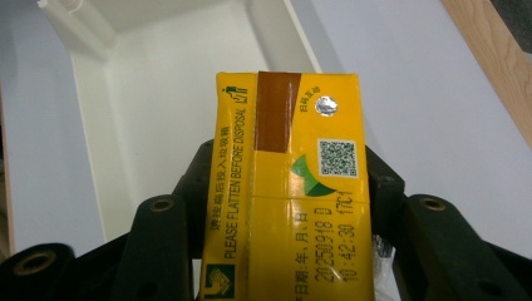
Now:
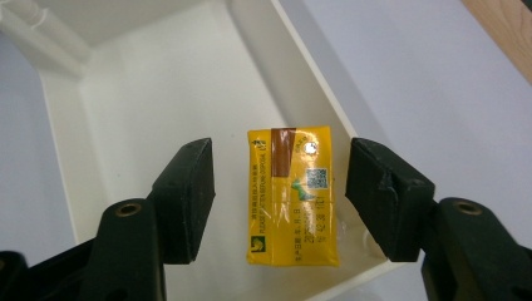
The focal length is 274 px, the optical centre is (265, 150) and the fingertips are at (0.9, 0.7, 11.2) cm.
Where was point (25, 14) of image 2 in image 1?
[66, 0]
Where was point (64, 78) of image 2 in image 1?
[92, 60]
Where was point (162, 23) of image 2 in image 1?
[184, 17]
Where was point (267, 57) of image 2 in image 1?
[279, 58]
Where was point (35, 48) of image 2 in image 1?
[70, 31]
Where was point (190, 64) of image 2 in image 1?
[207, 58]
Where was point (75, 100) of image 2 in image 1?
[101, 82]
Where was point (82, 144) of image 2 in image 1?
[105, 123]
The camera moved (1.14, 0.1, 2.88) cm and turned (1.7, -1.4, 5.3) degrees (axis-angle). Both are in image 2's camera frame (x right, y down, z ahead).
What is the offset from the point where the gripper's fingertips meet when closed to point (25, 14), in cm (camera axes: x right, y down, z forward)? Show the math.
Match in image 1: (66, 0)
Lens distortion: small
Without the rotation = (66, 0) rotated by (-1.7, 1.4, -5.3) degrees = (67, 31)
Shift in x = 67 - 25 = 42 px
Pixels from centre = 67 - 265 = -198 px
Depth = (focal length × move right - pixels from centre × move ahead) / shift = (274 × 1.14 - (-198) × 2.88) / 42 = (312.36 - (-570.24)) / 42 = 882.6 / 42 = 21.0 cm
Right of the camera = (x - centre x) × depth / focal length = (25 - 265) × 21.0 / 274 = -18.4 cm
Down from the camera = (y - centre y) × depth / focal length = (14 - 150) × 21.0 / 274 = -10.4 cm
From the fingertips = (right, down, depth) - fingertips = (-18.4, -10.4, 21.0) - (0.9, 0.7, 11.2) = (-19.3, -11.1, 9.8) cm
Between the fingers? no
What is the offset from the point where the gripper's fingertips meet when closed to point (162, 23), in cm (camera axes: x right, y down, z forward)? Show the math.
Match in image 1: (184, 17)
Lens distortion: small
Without the rotation = (184, 17) rotated by (-1.7, 1.4, -5.3) degrees = (181, 35)
Shift in x = 181 - 162 = 19 px
Pixels from centre = 181 - 265 = -84 px
Depth = (focal length × move right - pixels from centre × move ahead) / shift = (274 × 1.14 - (-84) × 2.88) / 19 = (312.36 - (-241.92)) / 19 = 554.28 / 19 = 29.2 cm
Right of the camera ≈ -11.1 cm
Down from the camera ≈ -13.7 cm
From the fingertips = (right, down, depth) - fingertips = (-11.1, -13.7, 29.2) - (0.9, 0.7, 11.2) = (-12.0, -14.4, 18.0) cm
Between the fingers? no
